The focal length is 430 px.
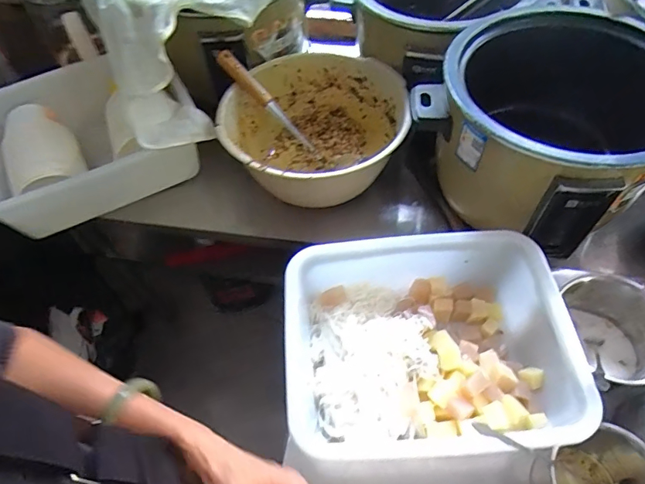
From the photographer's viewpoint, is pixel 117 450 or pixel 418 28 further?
pixel 418 28

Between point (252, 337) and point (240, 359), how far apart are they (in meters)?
0.133

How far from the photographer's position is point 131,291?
1.457m

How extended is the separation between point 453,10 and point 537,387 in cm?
65.5

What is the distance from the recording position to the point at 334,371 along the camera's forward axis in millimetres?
578

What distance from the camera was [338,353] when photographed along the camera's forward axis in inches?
23.20

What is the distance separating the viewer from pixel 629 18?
656 mm

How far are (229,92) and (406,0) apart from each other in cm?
40.1

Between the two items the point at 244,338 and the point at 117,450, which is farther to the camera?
the point at 244,338

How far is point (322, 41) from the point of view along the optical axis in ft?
3.415

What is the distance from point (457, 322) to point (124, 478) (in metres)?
0.501

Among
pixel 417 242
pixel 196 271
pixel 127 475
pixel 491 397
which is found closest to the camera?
pixel 127 475

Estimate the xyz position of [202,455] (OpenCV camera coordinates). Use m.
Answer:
(-0.093, 0.165, 0.335)

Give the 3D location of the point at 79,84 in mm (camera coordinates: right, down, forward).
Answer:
(-448, -290, 798)

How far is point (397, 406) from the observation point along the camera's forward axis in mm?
532

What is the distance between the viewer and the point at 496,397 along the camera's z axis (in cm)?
52.7

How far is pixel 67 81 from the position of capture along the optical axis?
31.20 inches

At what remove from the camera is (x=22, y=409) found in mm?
198

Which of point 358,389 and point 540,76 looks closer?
point 358,389

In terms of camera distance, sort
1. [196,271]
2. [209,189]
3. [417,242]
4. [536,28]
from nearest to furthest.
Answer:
1. [417,242]
2. [536,28]
3. [209,189]
4. [196,271]

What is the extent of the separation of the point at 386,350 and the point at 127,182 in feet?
1.642

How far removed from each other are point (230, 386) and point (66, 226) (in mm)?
1585

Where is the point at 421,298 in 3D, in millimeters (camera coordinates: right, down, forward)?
(145, 82, 638)
